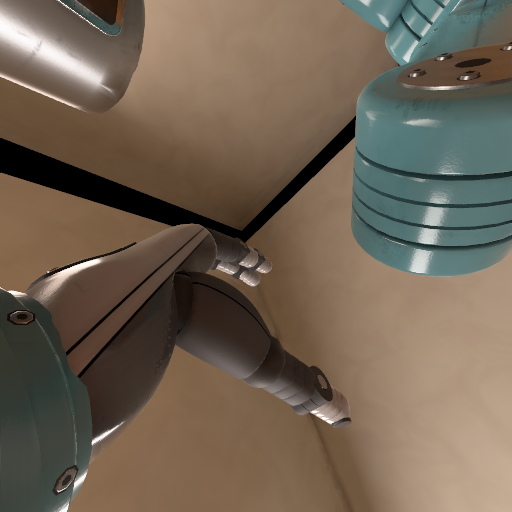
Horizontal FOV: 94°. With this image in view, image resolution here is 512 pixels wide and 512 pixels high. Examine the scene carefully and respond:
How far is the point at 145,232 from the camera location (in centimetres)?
233.9

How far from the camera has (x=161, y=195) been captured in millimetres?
2851

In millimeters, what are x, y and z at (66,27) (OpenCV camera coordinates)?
(-116, -140, 145)

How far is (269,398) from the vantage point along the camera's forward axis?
2123 mm

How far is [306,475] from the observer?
1898 millimetres

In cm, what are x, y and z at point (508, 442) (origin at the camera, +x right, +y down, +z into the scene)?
(159.7, 117.9, 149.6)

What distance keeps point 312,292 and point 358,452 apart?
1.421 meters

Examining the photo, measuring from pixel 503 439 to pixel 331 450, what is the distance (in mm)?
1255

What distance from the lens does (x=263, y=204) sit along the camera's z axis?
360.7cm

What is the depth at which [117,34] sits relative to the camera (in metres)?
0.162

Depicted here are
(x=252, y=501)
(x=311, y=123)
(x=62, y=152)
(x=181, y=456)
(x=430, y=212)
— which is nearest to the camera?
(x=430, y=212)

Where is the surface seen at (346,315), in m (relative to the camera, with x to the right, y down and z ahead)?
(0.881, 0.579, 2.302)

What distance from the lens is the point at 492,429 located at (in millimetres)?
1550

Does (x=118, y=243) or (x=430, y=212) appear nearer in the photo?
(x=430, y=212)

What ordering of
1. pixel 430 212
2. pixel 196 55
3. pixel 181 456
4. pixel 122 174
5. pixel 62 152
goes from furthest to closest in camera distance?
1. pixel 122 174
2. pixel 62 152
3. pixel 196 55
4. pixel 181 456
5. pixel 430 212

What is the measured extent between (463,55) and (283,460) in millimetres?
2422

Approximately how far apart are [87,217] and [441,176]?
242.6cm

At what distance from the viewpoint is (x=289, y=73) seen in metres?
2.291

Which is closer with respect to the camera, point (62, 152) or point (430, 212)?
point (430, 212)

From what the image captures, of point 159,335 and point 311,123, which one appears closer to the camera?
point 159,335

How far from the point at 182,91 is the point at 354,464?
140.35 inches

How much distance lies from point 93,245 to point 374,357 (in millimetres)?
2521

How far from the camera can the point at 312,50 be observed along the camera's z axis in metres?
2.205
